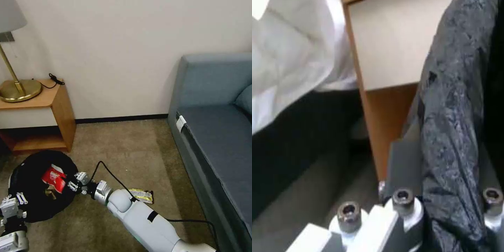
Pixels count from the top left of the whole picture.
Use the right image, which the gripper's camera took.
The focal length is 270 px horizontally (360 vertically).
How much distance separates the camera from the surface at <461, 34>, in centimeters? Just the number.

13.2

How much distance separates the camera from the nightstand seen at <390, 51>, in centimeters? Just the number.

57.6

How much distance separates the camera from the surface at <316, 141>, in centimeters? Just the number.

65.4

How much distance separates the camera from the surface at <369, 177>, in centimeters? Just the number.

92.2

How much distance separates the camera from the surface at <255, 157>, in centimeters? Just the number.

49.3

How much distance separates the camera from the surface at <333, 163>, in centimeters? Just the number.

89.1

